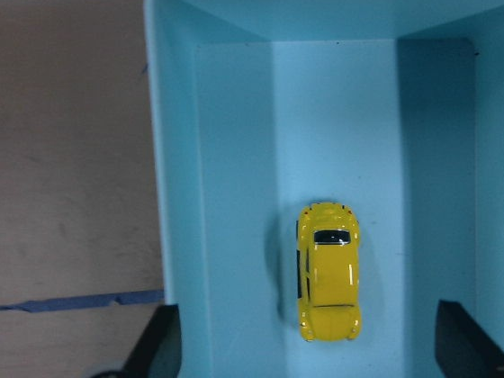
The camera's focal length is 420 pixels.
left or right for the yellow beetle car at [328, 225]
right

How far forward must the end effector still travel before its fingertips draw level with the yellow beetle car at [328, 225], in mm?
130

